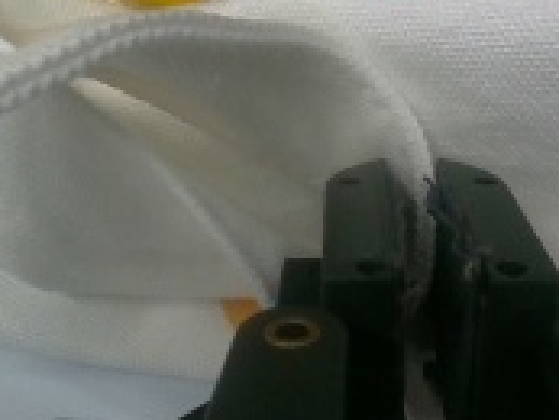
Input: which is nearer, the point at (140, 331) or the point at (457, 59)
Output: The point at (457, 59)
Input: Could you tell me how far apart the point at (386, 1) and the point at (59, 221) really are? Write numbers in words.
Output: Two inches
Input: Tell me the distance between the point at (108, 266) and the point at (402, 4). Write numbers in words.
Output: Two inches
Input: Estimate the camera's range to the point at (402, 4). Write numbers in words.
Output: Three inches
